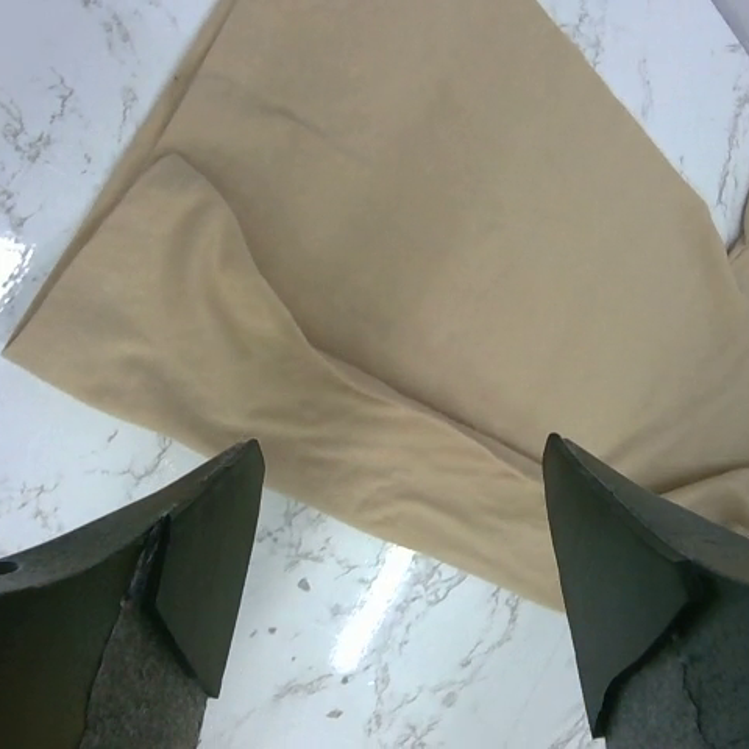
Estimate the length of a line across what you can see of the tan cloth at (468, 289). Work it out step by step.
Real span ≈ 33.1 cm
Endpoints: (360, 526), (578, 52)
Span in the image = √((578 − 360)² + (526 − 52)²) = 522 px
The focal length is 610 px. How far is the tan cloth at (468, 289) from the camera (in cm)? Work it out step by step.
Distance = focal length × real span / span in the image = 610 × 33.1 / 522 = 38.7 cm
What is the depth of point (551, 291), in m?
0.42
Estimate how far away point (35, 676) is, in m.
0.06
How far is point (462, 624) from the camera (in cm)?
44.5
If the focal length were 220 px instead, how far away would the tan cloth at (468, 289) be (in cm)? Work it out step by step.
Distance = focal length × real span / span in the image = 220 × 33.1 / 522 = 14.0 cm
